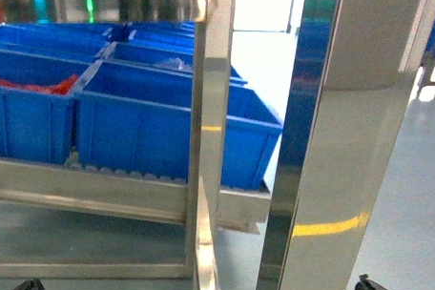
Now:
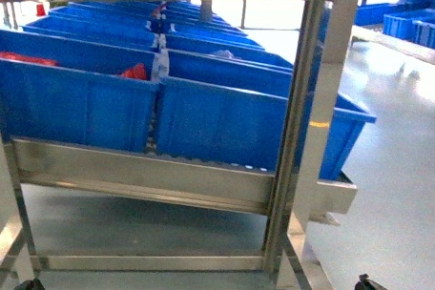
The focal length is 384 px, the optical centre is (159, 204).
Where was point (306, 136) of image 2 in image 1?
[202, 150]
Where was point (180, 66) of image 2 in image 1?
[118, 77]
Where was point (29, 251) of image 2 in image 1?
out of view
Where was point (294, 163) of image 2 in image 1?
[198, 172]
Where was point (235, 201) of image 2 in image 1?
[155, 211]
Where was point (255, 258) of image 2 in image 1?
[177, 267]
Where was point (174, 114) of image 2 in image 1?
[91, 127]
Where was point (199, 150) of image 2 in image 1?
[120, 161]
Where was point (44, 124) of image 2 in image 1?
out of view
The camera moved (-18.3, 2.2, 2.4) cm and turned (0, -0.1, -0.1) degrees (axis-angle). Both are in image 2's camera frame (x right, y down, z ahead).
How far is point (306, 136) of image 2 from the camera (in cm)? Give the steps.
Same point in image 1: (202, 150)
Lens distortion: small
With the camera's turn undone = (202, 150) rotated by (0, 0.1, 0.1) degrees = (203, 150)
Shift in x = 203 - 306 = -103 px
Pixels from centre = 203 - 159 = 44 px
Depth = (focal length * move right - pixels from centre * move ahead) / shift = (384 * (-18.3) - 44 * 2.4) / (-103) = (-7027.2 - 105.6) / (-103) = -7132.8 / (-103) = 69.3 cm
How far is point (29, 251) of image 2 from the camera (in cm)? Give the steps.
Same point in image 1: out of view, so can't triangulate
Depth by eye ≈ 81.3 cm
